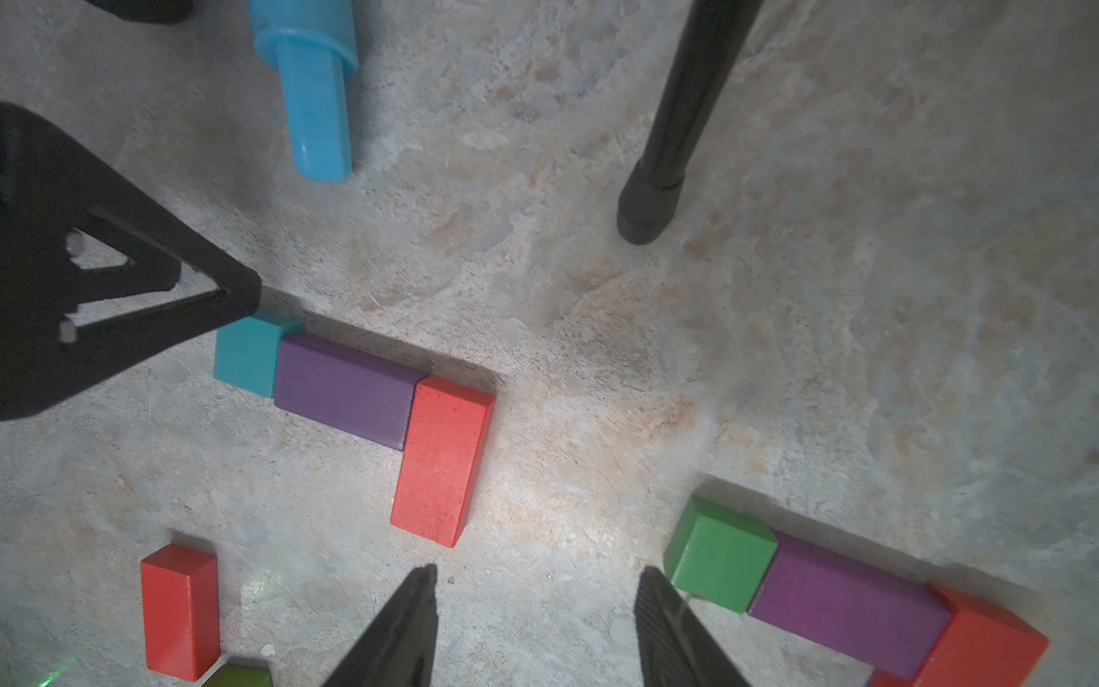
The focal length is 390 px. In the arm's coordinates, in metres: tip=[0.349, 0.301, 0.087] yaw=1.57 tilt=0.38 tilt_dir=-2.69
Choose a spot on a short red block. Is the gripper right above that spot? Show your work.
Short red block: pixel (990, 650)
Where the gripper would land: (565, 465)
Error right in the image ≈ 0.148 m
Error up in the image ≈ -0.045 m
Image right, in the arm's axes = (cos(yaw), sin(yaw)) = (cos(1.57), sin(1.57)) = (0.001, 1.000)
Image up, in the arm's axes = (-sin(yaw), cos(yaw)) = (-1.000, 0.001)
Move = error right × image right + error up × image up = 0.148 × (0.001, 1.000) + (-0.045) × (-1.000, 0.001) = (0.045, 0.148) m
Goal = tip + move = (0.349, 0.301) + (0.045, 0.148) = (0.394, 0.449) m
Distance to move = √(0.045² + 0.148²) = 0.155 m
Lined up (within 0.02 m)? 0.155 ≥ 0.02, so no
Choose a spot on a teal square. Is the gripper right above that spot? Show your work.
Teal square: pixel (246, 359)
Where the gripper would land: (565, 465)
Error right in the image ≈ -0.134 m
Error up in the image ≈ 0.041 m
Image right, in the arm's axes = (cos(yaw), sin(yaw)) = (cos(1.57), sin(1.57)) = (0.001, 1.000)
Image up, in the arm's axes = (-sin(yaw), cos(yaw)) = (-1.000, 0.001)
Move = error right × image right + error up × image up = -0.134 × (0.001, 1.000) + 0.041 × (-1.000, 0.001) = (-0.041, -0.134) m
Goal = tip + move = (0.349, 0.301) + (-0.041, -0.134) = (0.308, 0.167) m
Distance to move = √((-0.041)² + (-0.134)²) = 0.140 m
Lined up (within 0.02 m)? 0.140 ≥ 0.02, so no
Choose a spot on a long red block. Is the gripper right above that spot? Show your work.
Long red block: pixel (177, 571)
Where the gripper would land: (565, 465)
Error right in the image ≈ -0.192 m
Error up in the image ≈ -0.060 m
Image right, in the arm's axes = (cos(yaw), sin(yaw)) = (cos(1.57), sin(1.57)) = (0.001, 1.000)
Image up, in the arm's axes = (-sin(yaw), cos(yaw)) = (-1.000, 0.001)
Move = error right × image right + error up × image up = -0.192 × (0.001, 1.000) + (-0.060) × (-1.000, 0.001) = (0.060, -0.192) m
Goal = tip + move = (0.349, 0.301) + (0.060, -0.192) = (0.409, 0.109) m
Distance to move = √(0.060² + (-0.192)²) = 0.201 m
Lined up (within 0.02 m)? 0.201 ≥ 0.02, so no
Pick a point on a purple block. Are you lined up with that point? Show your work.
Purple block: pixel (868, 614)
Where the gripper would land: (565, 465)
Error right in the image ≈ 0.110 m
Error up in the image ≈ -0.038 m
Image right, in the arm's axes = (cos(yaw), sin(yaw)) = (cos(1.57), sin(1.57)) = (0.001, 1.000)
Image up, in the arm's axes = (-sin(yaw), cos(yaw)) = (-1.000, 0.001)
Move = error right × image right + error up × image up = 0.110 × (0.001, 1.000) + (-0.038) × (-1.000, 0.001) = (0.038, 0.110) m
Goal = tip + move = (0.349, 0.301) + (0.038, 0.110) = (0.387, 0.411) m
Distance to move = √(0.038² + 0.110²) = 0.116 m
Lined up (within 0.02 m)? 0.116 ≥ 0.02, so no
